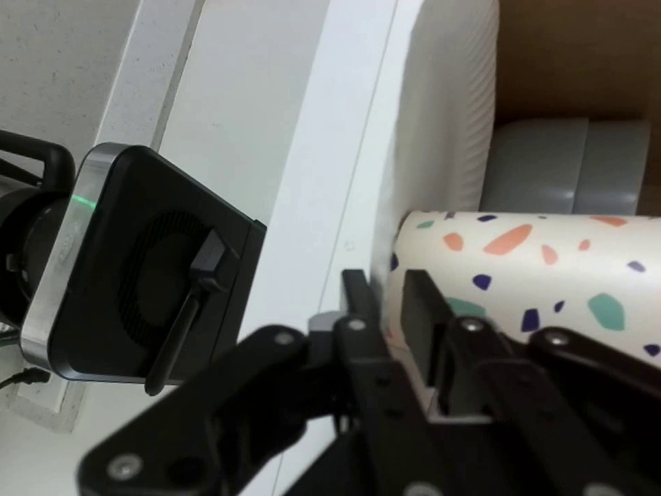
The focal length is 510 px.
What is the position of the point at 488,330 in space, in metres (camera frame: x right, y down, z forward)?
(0.039, 0.021, 0.130)

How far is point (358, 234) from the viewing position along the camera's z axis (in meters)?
0.199

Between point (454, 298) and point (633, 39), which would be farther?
point (633, 39)

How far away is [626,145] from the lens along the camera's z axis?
0.341 meters

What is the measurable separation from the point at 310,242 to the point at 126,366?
0.241 metres

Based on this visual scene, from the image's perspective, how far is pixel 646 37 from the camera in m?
0.285

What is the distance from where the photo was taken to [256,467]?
11.0 cm

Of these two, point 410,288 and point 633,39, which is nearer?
point 410,288

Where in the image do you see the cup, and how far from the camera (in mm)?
(571,288), 162 mm

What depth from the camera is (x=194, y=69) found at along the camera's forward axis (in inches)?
28.13

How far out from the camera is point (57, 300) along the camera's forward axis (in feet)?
1.044

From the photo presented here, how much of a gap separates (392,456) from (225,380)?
0.133 ft

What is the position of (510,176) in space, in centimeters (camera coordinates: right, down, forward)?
(12.4, -5.0, 36.1)

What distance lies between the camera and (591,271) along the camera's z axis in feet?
0.531

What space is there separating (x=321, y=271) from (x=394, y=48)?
9.8 centimetres

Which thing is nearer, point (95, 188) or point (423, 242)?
point (423, 242)

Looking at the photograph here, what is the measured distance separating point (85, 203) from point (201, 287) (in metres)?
0.131

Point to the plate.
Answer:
(441, 124)

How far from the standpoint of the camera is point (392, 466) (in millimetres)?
74
